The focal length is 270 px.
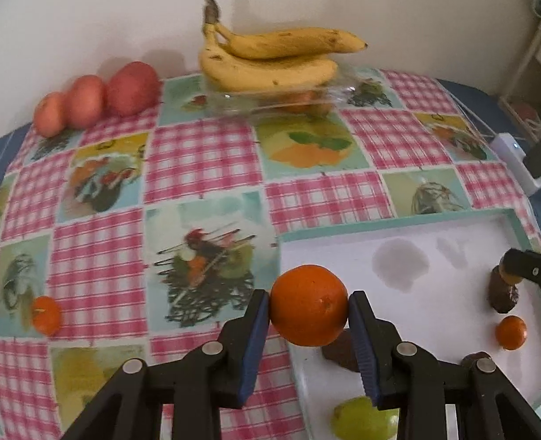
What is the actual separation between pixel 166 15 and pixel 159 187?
0.896 feet

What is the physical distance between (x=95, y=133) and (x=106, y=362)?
0.973 ft

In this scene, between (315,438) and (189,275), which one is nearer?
(315,438)

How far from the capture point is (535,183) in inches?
10.44

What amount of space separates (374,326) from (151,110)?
378mm

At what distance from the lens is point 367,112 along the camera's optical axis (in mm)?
344

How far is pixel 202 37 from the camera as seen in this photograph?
1.123 ft

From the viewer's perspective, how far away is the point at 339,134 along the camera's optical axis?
1.008 ft

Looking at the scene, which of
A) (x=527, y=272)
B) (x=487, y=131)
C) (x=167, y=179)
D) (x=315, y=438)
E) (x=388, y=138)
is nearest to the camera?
(x=527, y=272)

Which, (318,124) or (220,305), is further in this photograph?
(318,124)

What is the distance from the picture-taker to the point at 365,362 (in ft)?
0.25

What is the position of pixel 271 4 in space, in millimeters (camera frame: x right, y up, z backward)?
(-11, 318, -310)

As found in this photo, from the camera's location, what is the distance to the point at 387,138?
306 millimetres

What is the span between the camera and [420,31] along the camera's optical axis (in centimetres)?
34.9

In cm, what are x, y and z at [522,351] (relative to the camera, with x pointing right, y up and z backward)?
(26.5, -14.4, -16.9)

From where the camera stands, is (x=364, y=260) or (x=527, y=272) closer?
(x=527, y=272)

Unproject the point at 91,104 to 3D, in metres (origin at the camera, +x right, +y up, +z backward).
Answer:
(-0.254, 0.158, -0.292)

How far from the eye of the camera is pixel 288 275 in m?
0.12

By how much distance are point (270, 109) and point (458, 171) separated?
0.830 feet

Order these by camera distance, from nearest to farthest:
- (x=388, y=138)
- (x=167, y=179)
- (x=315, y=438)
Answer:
(x=315, y=438)
(x=167, y=179)
(x=388, y=138)

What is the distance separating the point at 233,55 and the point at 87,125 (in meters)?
0.23

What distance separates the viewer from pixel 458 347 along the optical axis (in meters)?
0.18

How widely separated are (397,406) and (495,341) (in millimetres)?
235
